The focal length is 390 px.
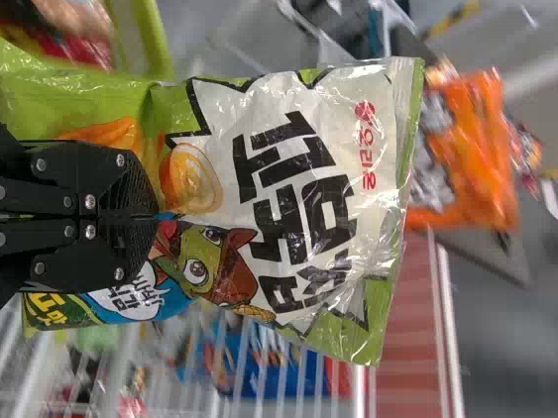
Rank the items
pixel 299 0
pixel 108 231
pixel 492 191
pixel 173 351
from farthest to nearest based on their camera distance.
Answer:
pixel 299 0, pixel 173 351, pixel 492 191, pixel 108 231

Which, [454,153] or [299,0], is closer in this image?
[454,153]

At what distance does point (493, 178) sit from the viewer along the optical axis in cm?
35.1

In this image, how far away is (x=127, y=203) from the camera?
0.145 metres

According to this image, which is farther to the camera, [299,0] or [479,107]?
[299,0]

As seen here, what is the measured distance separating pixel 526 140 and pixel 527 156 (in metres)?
0.073

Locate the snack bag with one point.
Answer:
(364, 227)

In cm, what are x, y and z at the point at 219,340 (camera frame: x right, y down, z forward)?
(-6.5, 14.4, 42.7)

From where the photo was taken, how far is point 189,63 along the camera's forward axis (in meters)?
0.382

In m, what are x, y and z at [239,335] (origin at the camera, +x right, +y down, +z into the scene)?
(-0.042, 0.136, 0.419)

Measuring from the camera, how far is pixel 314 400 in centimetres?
40.4

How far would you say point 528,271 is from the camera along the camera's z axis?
1.362 m

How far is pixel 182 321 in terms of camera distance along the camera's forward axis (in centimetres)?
45.9

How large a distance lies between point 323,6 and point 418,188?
92.16 inches

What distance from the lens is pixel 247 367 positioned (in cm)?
40.8

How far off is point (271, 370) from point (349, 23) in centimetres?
252.1

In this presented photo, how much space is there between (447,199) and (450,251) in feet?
2.657

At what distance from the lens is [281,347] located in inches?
16.21
